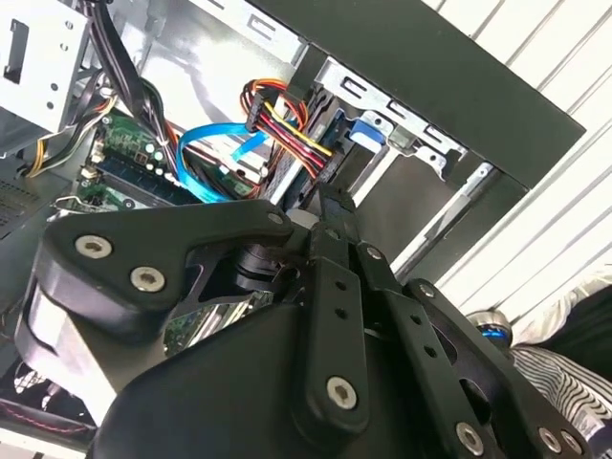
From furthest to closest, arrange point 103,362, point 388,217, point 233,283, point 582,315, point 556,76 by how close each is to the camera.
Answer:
point 582,315 > point 556,76 > point 388,217 > point 233,283 > point 103,362

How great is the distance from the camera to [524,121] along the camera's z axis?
0.172m

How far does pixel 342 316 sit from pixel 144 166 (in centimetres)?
31.6

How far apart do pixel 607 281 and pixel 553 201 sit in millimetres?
438

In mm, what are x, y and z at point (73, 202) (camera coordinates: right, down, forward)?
(-221, -24, 359)

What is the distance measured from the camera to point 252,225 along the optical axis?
0.104 metres

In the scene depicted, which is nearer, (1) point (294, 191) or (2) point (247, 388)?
(2) point (247, 388)

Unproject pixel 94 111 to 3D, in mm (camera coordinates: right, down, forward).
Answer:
(-178, -99, 318)

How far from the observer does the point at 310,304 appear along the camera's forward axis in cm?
8.2

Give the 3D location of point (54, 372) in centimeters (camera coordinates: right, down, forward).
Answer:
(-4.8, 2.8, 7.2)

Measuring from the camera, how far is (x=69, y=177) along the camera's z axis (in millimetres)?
373

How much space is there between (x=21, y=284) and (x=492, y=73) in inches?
17.44

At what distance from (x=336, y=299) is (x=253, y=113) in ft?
0.452

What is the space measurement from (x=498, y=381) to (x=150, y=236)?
8.9cm

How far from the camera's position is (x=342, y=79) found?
0.553ft

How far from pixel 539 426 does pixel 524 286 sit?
42.3cm

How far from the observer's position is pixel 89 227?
0.245 feet

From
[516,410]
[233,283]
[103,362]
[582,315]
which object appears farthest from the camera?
[582,315]

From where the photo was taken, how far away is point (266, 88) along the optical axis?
197mm

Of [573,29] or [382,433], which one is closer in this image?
[382,433]

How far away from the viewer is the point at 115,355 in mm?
66

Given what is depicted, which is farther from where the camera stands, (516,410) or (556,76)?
(556,76)

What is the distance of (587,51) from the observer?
31.8cm
